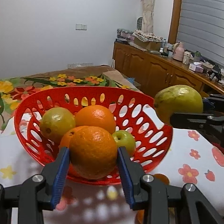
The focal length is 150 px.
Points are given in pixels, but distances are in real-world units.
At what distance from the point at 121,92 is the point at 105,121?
0.093 metres

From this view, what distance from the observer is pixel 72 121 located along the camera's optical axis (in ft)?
0.759

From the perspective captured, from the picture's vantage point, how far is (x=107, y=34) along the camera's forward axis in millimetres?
2050

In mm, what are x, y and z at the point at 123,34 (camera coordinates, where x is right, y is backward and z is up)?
(198, -1994, 1178)

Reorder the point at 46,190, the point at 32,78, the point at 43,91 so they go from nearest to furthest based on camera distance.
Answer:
1. the point at 46,190
2. the point at 43,91
3. the point at 32,78

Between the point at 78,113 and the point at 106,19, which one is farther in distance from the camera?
the point at 106,19

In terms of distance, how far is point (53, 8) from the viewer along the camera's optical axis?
55.57 inches

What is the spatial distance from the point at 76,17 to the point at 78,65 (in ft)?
2.468

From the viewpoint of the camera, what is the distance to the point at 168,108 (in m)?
0.163

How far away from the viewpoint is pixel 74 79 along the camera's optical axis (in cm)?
121.9

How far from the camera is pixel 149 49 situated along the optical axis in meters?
1.671

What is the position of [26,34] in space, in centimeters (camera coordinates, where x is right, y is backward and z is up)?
(-105.4, -142.7, 100.7)

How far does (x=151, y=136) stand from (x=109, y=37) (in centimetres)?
222.3

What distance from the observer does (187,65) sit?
152.9 centimetres

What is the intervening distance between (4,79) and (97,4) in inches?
64.33

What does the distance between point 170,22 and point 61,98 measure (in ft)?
6.791

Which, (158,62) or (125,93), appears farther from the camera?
(158,62)

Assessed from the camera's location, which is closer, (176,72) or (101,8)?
(176,72)

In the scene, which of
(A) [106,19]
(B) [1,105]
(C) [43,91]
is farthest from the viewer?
(A) [106,19]

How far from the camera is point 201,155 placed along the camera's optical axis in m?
0.315

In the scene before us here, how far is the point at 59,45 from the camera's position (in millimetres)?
1777

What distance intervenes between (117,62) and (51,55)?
40.55 inches

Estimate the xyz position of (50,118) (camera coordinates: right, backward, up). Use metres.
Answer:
(-0.093, -0.206, -0.011)
